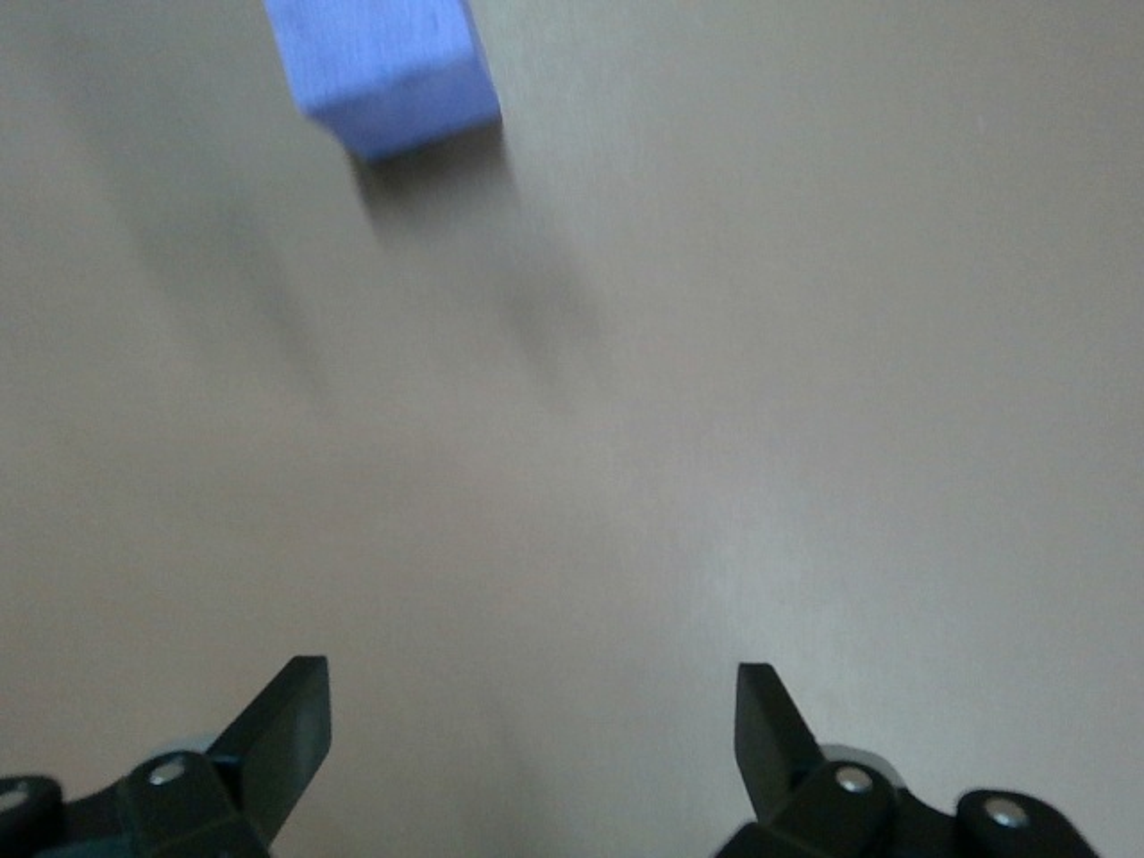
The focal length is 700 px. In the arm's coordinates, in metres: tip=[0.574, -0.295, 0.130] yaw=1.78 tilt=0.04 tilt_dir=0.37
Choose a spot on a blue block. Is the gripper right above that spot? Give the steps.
Blue block: pixel (390, 72)
Spot straight below the gripper: (552, 542)
Gap right in the image ~ -0.044 m
Gap up in the image ~ 0.169 m
Image right, in the arm's axes = (cos(yaw), sin(yaw)) = (cos(1.78), sin(1.78)) = (-0.208, 0.978)
Image up, in the arm's axes = (-sin(yaw), cos(yaw)) = (-0.978, -0.208)
Move = gap right * image right + gap up * image up = -0.044 * (-0.208, 0.978) + 0.169 * (-0.978, -0.208) = (-0.156, -0.078) m
Goal = tip + move = (0.574, -0.295) + (-0.156, -0.078) = (0.418, -0.373) m
Length of the move = sqrt((-0.156)**2 + (-0.078)**2) = 0.174 m
Lined up (within 0.02 m)? 0.174 >= 0.02, so no
